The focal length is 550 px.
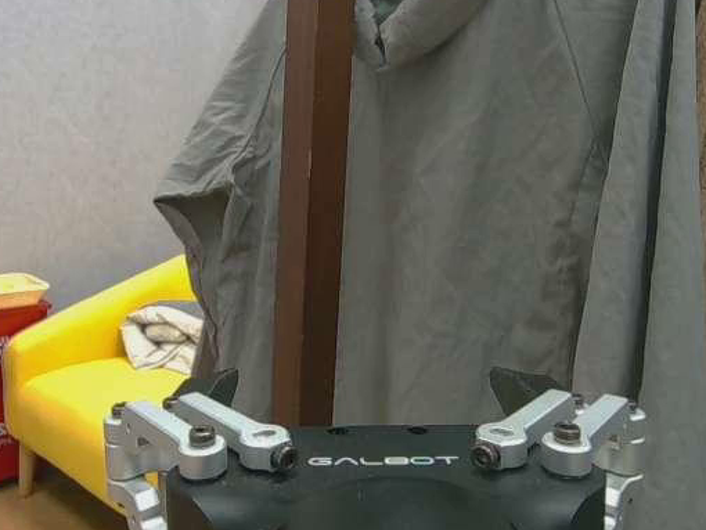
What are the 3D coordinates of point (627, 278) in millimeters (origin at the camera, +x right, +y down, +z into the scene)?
(143, 7, 287)

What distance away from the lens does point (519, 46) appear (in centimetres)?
35.2

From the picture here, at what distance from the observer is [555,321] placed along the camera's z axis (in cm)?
36.0

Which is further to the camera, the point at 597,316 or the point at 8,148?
the point at 8,148

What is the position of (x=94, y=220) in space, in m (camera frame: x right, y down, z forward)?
(-0.957, -0.165, 1.989)

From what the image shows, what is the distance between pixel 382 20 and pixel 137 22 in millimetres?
1921

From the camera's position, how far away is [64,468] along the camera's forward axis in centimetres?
141.6

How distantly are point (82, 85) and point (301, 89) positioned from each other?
1.81m

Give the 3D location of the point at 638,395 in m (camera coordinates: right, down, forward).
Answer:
(0.147, 0.067, 0.285)

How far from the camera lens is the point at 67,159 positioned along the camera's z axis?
1.87m

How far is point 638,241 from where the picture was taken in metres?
0.29

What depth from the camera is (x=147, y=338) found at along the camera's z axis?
1.74 meters

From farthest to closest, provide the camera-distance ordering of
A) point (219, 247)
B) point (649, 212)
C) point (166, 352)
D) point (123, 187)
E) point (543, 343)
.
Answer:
point (123, 187), point (166, 352), point (219, 247), point (543, 343), point (649, 212)

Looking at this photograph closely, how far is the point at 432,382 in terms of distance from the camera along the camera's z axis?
0.40m

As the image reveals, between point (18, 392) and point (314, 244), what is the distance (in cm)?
150.4

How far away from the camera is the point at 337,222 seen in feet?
1.35

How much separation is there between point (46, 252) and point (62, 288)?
14.5cm

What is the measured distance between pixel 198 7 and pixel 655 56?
2291 mm

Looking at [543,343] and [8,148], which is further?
[8,148]

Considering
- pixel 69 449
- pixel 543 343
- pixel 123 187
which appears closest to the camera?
pixel 543 343

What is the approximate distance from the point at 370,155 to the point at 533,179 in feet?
0.51

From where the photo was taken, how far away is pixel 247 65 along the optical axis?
0.59 meters

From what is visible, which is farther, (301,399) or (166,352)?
(166,352)
